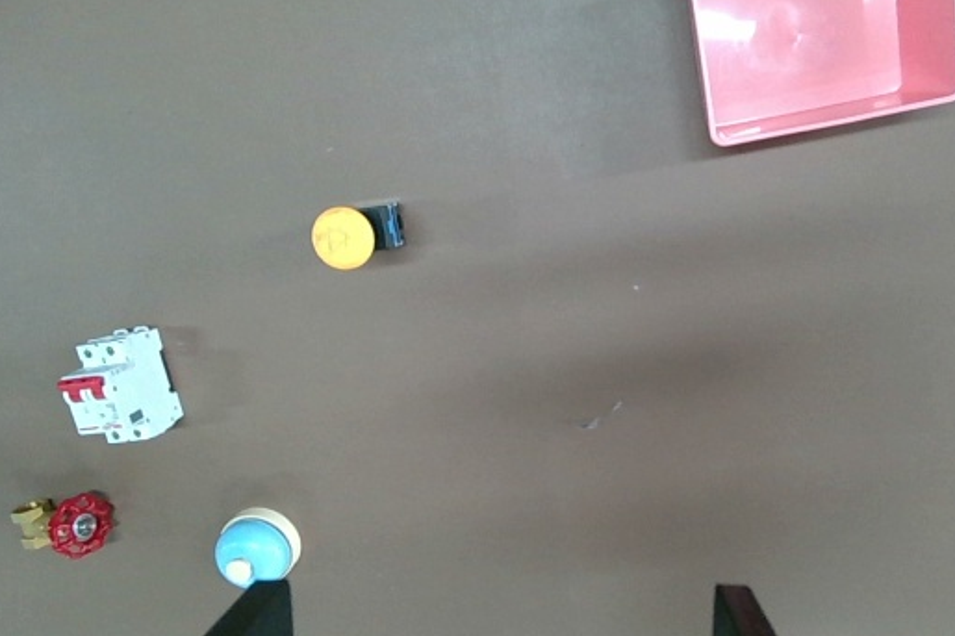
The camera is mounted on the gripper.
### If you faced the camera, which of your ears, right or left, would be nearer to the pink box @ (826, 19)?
left

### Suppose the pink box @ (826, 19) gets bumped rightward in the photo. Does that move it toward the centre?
no

